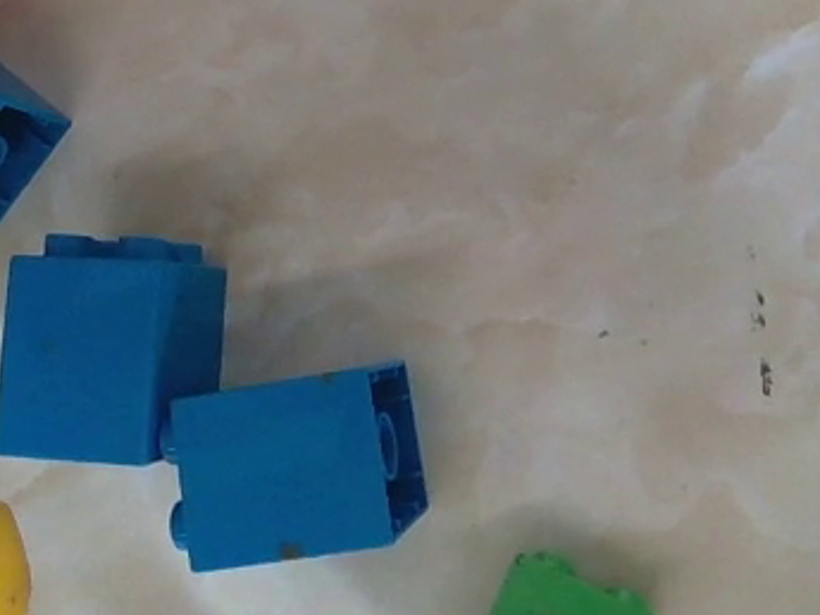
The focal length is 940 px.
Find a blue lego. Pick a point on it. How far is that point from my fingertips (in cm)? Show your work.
Where the fingertips would meet: pixel (488, 550), depth ≈ 9.3 cm
Blue lego: pixel (113, 322), depth ≈ 17.7 cm
Forward = object depth - fingertip depth = 17.7 - 9.3 = 8.4 cm
Right of the fingertips ≈ -7.1 cm
Down from the fingertips ≈ -1.1 cm
Total distance = √(forward² + right² + down²) = √(8.4² + (-7.1)² + (-1.1)²) = 11.1 cm
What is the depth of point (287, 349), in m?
0.204
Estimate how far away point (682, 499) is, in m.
0.188
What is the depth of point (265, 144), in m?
0.211
